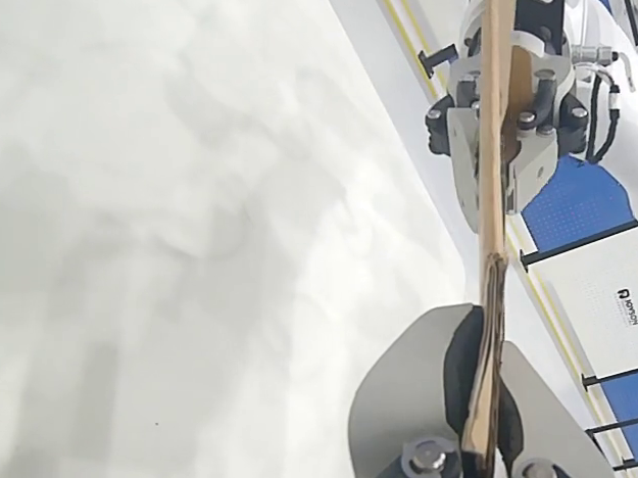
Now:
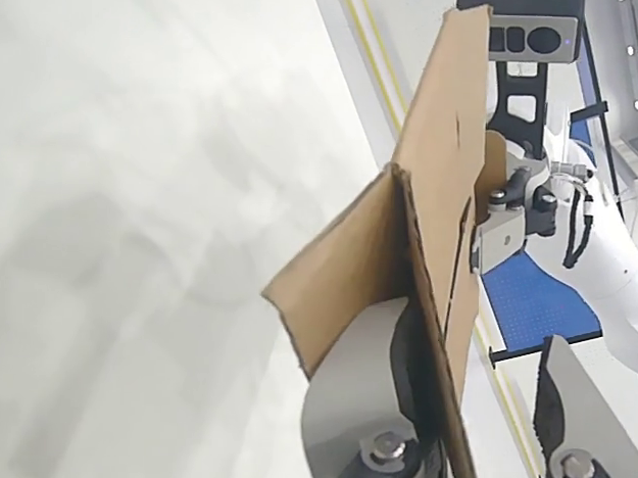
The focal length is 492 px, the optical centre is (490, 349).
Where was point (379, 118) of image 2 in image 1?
[369, 6]
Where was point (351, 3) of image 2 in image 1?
out of view
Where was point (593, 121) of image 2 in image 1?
out of view
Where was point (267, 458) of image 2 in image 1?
[269, 367]
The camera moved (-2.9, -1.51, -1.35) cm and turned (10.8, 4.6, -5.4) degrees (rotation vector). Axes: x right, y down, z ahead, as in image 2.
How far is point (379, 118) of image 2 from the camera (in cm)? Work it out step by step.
Same point in image 1: (369, 6)
Lens distortion: too large to triangulate
Estimated depth: about 254.4 cm
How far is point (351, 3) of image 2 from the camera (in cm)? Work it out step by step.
Same point in image 1: out of view, so can't triangulate
Estimated depth: about 250.2 cm
